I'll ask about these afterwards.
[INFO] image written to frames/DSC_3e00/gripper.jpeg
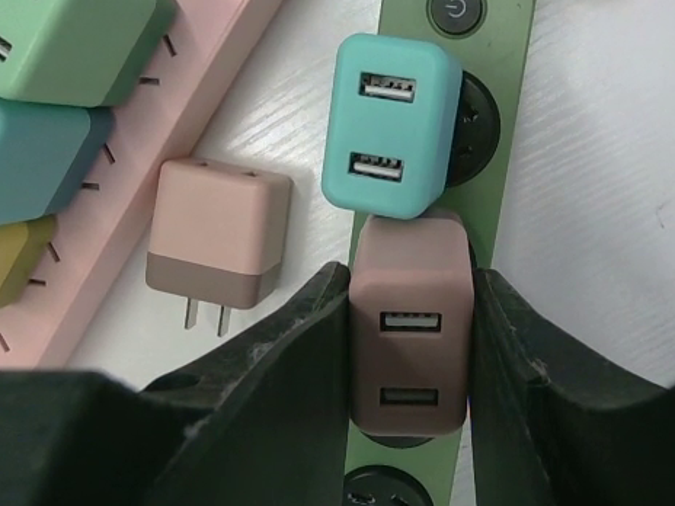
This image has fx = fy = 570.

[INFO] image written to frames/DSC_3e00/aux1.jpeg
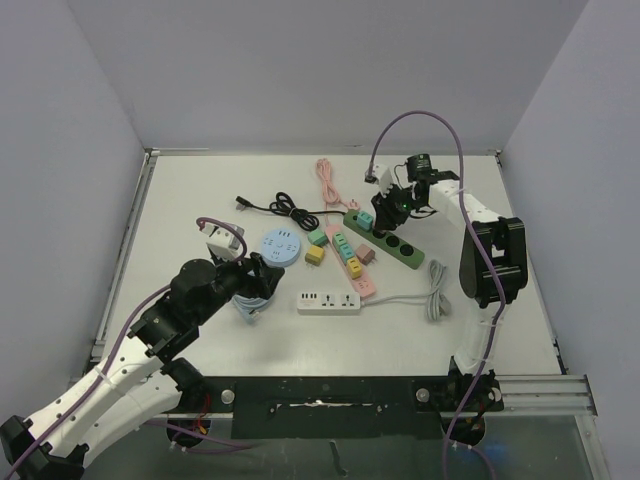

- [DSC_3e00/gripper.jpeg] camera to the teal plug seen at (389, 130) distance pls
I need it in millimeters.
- In camera coordinates, the teal plug seen at (389, 130) has a depth of 127 millimetres.
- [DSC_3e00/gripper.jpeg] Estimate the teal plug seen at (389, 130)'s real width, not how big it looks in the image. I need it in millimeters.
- To fit around the teal plug seen at (389, 130), the fingers should spread 29 millimetres.
